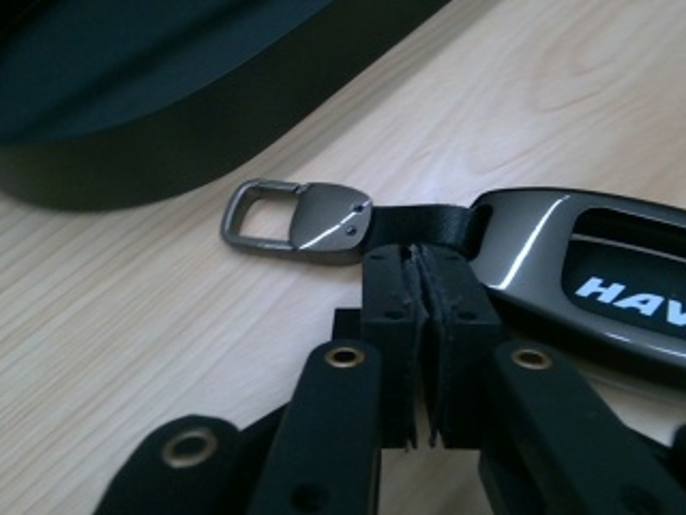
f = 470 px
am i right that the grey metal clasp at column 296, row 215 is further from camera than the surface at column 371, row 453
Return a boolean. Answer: true
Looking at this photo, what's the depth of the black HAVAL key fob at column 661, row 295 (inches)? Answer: The black HAVAL key fob at column 661, row 295 has a depth from the camera of 3.3 inches.
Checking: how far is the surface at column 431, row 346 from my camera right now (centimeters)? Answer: The camera is separated from the surface at column 431, row 346 by 7.9 centimeters.
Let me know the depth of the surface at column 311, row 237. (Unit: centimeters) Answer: The camera sees the surface at column 311, row 237 at a depth of 12.3 centimeters.
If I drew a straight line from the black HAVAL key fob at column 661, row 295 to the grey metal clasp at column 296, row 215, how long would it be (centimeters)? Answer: The direct distance between the black HAVAL key fob at column 661, row 295 and the grey metal clasp at column 296, row 215 works out to 8.6 centimeters.
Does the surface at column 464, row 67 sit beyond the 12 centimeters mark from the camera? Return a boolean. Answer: true
